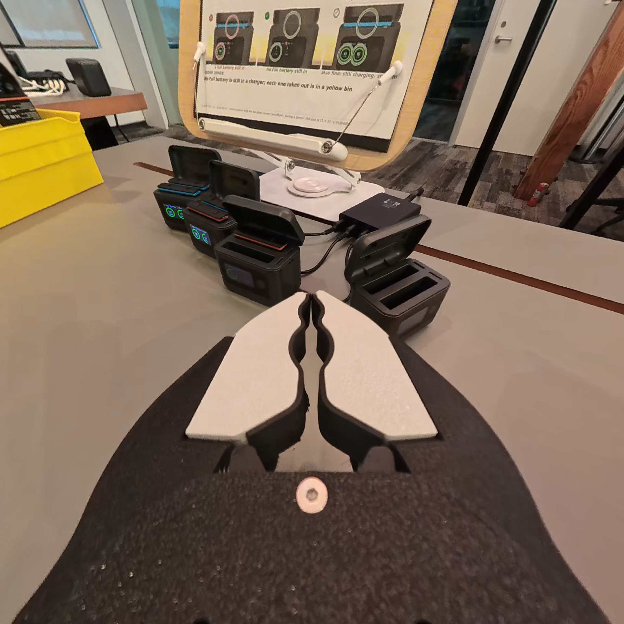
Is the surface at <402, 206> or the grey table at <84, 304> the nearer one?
the grey table at <84, 304>
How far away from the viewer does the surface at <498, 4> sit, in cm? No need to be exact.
237 cm
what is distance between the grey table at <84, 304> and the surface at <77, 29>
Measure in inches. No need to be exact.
178 in
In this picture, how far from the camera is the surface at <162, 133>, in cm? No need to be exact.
331 cm
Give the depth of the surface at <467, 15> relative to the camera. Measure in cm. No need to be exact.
256 cm
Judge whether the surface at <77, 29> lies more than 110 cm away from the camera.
yes
